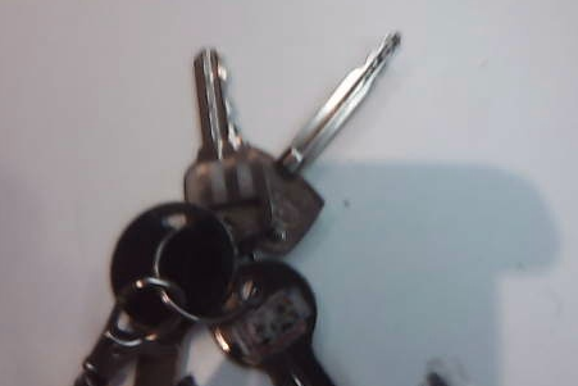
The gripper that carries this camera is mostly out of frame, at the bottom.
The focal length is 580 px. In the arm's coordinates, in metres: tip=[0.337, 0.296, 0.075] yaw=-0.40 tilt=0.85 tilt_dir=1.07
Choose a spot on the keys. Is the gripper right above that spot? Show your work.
Keys: pixel (244, 199)
Spot straight below the gripper: (316, 372)
Offset right in the picture ≈ -0.017 m
Offset up in the picture ≈ 0.036 m
Picture right, in the arm's axes = (cos(yaw), sin(yaw)) = (cos(-0.40), sin(-0.40)) = (0.921, -0.389)
Picture up, in the arm's axes = (-sin(yaw), cos(yaw)) = (0.389, 0.921)
Move = offset right * picture right + offset up * picture up = -0.017 * (0.921, -0.389) + 0.036 * (0.389, 0.921) = (-0.002, 0.040) m
New position = tip + move = (0.337, 0.296) + (-0.002, 0.040) = (0.335, 0.336) m
Length of the move = sqrt((-0.002)^2 + 0.040^2) = 0.040 m
Lined up (within 0.02 m)? 0.040 >= 0.02, so no
